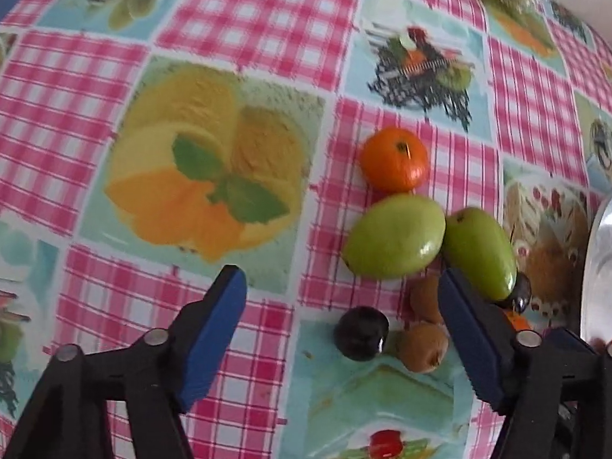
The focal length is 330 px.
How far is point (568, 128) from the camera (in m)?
0.269
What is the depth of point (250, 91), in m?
0.185
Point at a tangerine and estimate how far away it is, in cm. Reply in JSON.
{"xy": [394, 160], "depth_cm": 16.5}
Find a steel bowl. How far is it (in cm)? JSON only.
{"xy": [609, 307], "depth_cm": 21.9}
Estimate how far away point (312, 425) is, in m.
0.135
